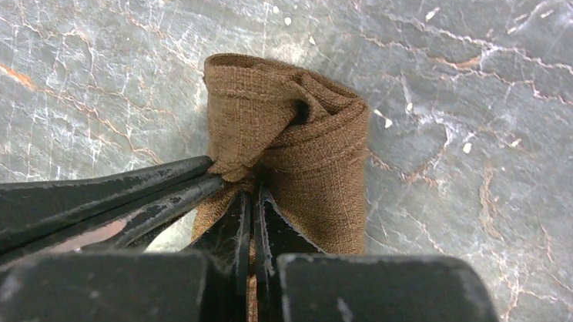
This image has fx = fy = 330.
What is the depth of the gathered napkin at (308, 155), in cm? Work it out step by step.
Physical span ≈ 6.2 cm
Opposite edges: (207, 148), (364, 159)
Span in pixels = √((364 − 207)² + (159 − 148)²) = 157 px
Distance from the camera = focal length × physical span / span in pixels = 330 × 6.2 / 157 = 13.0 cm
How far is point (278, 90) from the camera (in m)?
0.119
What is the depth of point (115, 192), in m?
0.084
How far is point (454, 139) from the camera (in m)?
0.132
